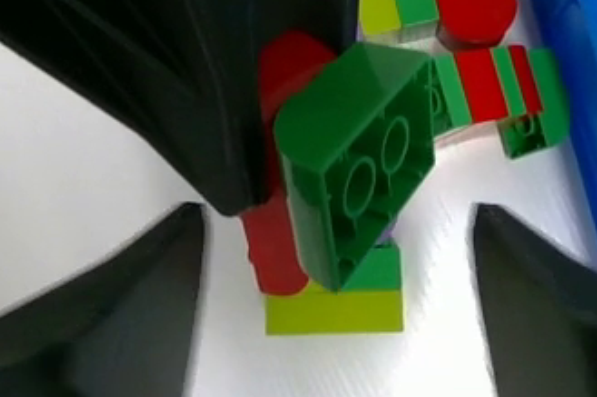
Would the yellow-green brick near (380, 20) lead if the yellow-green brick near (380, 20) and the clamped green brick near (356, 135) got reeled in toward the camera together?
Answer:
no
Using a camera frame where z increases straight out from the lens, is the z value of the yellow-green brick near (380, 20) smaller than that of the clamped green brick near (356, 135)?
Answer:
no
